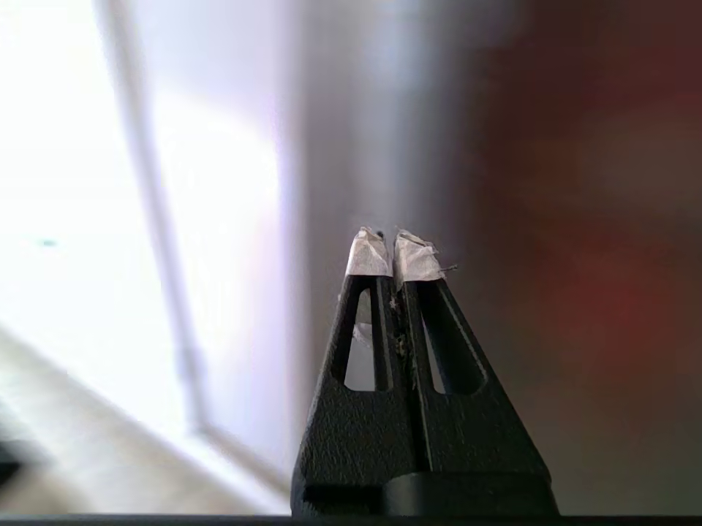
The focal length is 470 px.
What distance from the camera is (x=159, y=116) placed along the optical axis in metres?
0.856

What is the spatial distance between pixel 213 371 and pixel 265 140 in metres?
0.671

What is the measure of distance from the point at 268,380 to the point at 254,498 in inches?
18.84

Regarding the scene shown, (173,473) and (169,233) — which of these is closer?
(169,233)

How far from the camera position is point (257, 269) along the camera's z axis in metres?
0.891

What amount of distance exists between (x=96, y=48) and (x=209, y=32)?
0.290 m

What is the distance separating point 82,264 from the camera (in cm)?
127.2

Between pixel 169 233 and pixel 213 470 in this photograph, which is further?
pixel 213 470

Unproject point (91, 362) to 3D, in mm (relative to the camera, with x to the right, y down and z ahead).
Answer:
(-893, 343, 1608)

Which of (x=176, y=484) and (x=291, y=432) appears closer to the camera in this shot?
(x=291, y=432)

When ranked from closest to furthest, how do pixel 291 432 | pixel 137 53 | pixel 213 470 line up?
pixel 137 53, pixel 291 432, pixel 213 470

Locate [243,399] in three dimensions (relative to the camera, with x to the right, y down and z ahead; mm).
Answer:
(-266, 336, 1160)

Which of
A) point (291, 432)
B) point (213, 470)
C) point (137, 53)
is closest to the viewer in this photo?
point (137, 53)

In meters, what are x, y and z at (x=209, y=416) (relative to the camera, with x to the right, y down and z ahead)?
(-0.396, 0.431, 1.316)

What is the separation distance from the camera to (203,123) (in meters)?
0.798

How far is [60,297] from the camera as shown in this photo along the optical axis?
1476mm

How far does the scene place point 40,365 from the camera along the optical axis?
182.2cm

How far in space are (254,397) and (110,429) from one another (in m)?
0.814

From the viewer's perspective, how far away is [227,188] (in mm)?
839

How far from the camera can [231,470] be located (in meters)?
1.325

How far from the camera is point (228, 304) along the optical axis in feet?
3.283

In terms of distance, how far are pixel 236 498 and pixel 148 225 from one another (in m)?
0.850

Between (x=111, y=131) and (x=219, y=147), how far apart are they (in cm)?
28.0
